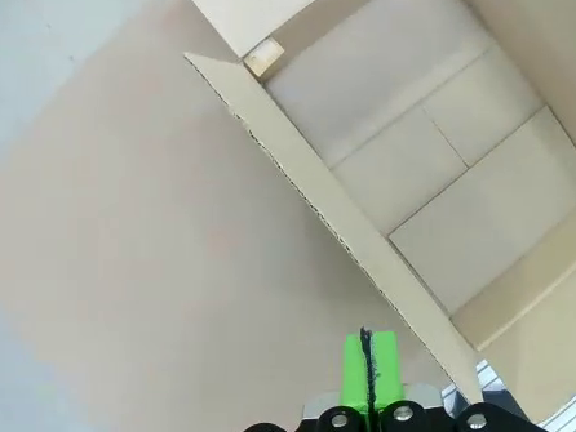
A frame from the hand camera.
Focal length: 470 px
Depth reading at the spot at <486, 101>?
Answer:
About 0.486 meters from the camera.
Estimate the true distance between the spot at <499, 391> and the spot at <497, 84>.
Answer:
roughly 0.473 meters
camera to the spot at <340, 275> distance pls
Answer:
Depth: 0.524 meters.
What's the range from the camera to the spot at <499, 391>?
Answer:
Depth: 0.652 meters.
